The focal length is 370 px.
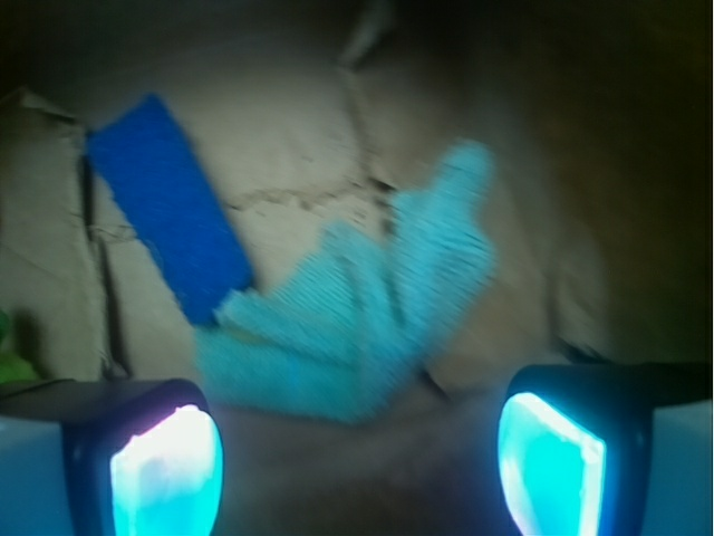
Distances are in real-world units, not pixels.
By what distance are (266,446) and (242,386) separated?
0.021 meters

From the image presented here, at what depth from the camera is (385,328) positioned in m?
0.116

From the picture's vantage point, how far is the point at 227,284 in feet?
0.380

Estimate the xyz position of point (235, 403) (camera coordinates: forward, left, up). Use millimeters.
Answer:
(119, 34, -43)

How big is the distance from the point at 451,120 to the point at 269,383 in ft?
0.353

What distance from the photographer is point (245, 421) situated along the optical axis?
0.119 metres

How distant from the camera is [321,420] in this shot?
0.391ft

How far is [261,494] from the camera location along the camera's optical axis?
0.117m

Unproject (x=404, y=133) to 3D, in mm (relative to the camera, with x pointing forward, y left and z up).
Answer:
(124, -22, 48)

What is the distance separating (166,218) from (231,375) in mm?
55

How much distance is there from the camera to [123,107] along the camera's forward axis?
12.3 cm

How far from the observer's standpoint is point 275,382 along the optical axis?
4.71 inches

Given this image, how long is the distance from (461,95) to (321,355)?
0.326 feet

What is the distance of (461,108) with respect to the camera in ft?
0.406

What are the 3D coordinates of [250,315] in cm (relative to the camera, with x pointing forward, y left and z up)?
(11.8, 2.8, -1.4)

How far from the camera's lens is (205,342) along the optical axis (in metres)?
0.121

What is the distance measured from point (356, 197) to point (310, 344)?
5.1cm

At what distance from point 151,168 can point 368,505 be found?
0.128m
